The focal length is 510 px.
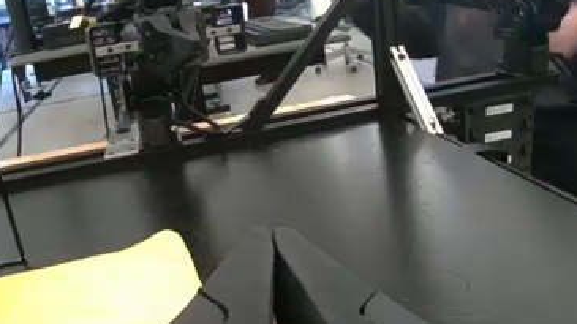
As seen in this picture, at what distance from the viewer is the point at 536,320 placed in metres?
0.347

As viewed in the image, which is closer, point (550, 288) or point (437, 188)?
point (550, 288)

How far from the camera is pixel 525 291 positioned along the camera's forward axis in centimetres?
37.6

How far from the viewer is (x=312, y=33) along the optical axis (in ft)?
2.465

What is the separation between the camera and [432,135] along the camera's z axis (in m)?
0.693

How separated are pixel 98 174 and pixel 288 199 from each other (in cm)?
30.4

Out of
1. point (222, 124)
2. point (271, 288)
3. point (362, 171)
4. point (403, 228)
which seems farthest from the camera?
point (222, 124)

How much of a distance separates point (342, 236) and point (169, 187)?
0.251 m

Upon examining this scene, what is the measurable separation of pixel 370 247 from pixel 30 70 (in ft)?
3.517

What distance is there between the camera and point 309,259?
0.088 meters

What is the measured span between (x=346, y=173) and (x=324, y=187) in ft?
0.149

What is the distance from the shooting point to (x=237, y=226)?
510mm

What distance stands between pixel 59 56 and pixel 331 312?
117.1 cm

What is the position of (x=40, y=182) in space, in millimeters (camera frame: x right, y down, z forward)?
(-354, 29, 691)

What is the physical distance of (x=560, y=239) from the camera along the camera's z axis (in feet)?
1.420

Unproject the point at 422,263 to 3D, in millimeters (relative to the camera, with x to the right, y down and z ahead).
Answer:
(104, 80, 418)

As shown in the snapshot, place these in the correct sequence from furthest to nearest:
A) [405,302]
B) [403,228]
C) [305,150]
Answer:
[305,150] > [403,228] > [405,302]

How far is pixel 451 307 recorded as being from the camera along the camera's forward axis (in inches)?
14.38

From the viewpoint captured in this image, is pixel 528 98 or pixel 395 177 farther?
pixel 528 98

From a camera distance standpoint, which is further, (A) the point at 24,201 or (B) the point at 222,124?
(B) the point at 222,124

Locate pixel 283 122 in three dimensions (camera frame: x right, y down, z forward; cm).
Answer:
(-1.0, -6.0, 78.8)

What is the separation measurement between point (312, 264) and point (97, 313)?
1.150 ft

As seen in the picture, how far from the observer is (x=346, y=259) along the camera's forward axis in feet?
1.418
